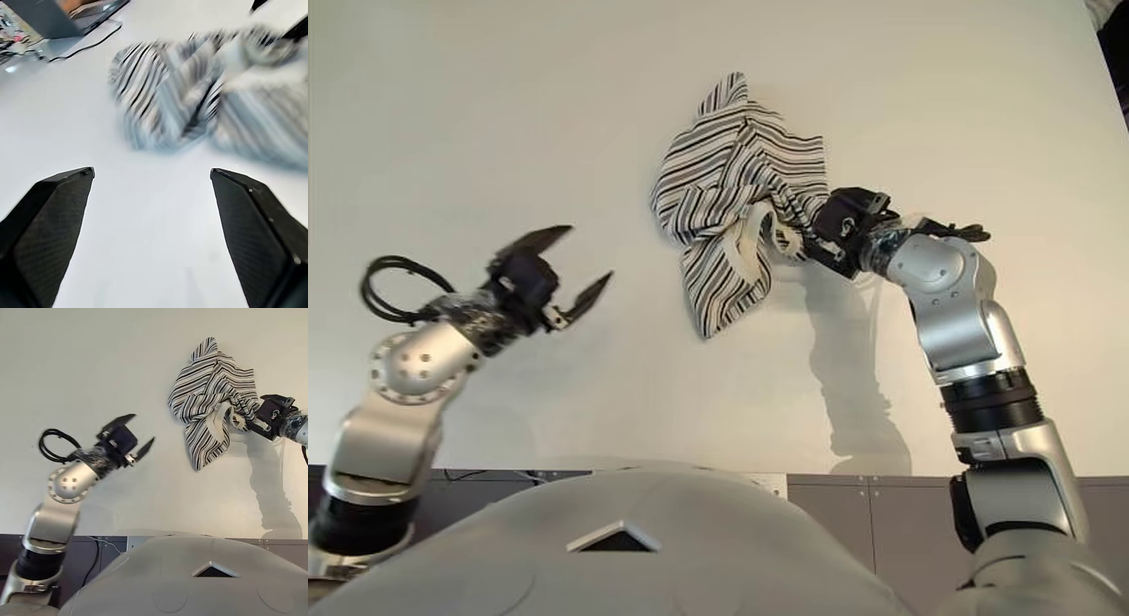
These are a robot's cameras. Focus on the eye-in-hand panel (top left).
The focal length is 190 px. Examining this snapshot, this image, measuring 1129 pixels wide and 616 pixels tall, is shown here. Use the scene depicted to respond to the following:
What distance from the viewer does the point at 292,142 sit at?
17.2 cm

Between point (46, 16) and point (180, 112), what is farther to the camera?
point (46, 16)

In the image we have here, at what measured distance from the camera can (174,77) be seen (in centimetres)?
23.0

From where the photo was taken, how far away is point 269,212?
58 millimetres

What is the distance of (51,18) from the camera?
26.26 inches

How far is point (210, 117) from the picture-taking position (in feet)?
0.73

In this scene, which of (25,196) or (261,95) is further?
(261,95)

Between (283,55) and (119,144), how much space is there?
0.770 feet

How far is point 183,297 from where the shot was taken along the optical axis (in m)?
0.14

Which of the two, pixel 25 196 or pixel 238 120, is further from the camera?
pixel 238 120

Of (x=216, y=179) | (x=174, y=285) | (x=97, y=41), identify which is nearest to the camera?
(x=216, y=179)

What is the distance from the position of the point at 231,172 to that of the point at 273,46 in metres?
0.24

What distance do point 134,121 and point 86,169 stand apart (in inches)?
6.22

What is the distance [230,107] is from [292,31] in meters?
0.14

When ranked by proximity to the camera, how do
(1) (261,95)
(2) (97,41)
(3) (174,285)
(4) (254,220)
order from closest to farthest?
(4) (254,220) < (3) (174,285) < (1) (261,95) < (2) (97,41)

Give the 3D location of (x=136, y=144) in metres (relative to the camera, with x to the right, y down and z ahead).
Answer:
(-0.022, -0.012, 0.252)

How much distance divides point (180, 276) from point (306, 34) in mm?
302

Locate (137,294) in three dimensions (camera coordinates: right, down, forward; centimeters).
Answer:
(-1.3, 10.9, 14.6)

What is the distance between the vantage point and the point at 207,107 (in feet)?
0.73

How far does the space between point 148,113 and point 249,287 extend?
0.663ft

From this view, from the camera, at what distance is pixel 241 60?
9.76 inches

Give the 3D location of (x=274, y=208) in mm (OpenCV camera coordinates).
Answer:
(38, 17, 59)

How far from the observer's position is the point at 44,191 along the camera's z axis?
67 mm
